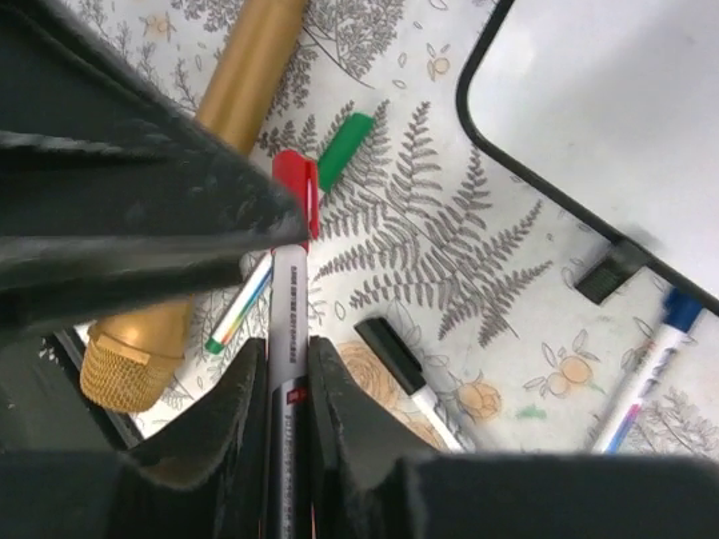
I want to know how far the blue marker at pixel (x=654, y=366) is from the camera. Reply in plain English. That's 10.0 inches.
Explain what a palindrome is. A palindrome is a word or phrase that reads the same forwards and backwards.
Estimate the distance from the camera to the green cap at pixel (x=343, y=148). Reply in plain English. 11.2 inches or so.
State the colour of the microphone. The microphone is gold.
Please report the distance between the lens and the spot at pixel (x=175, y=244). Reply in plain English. Roughly 4.9 inches from the viewpoint.
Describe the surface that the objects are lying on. A pale surface with a botanical print
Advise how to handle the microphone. Grip its handle gently, avoiding the mesh head
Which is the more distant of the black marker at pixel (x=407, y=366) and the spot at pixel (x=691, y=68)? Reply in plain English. the black marker at pixel (x=407, y=366)
